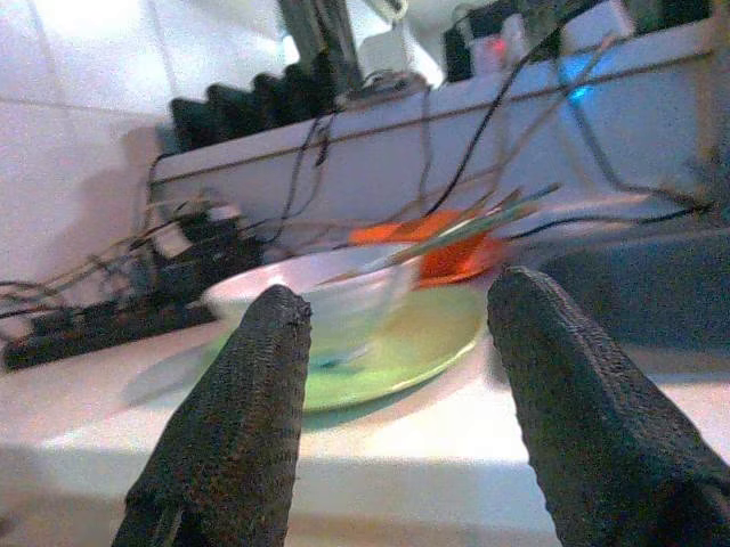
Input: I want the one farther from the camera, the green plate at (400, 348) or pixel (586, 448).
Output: The green plate at (400, 348), I'd say.
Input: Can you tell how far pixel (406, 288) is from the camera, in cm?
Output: Around 32.3cm.
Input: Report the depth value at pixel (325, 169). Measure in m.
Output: It's roughly 0.732m from the lens.
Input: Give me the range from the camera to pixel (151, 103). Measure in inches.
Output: Pixel (151, 103) sits about 34.3in away.
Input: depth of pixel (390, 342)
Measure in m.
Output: Roughly 0.335m from the viewpoint.
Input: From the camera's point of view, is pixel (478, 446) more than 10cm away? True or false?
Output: True
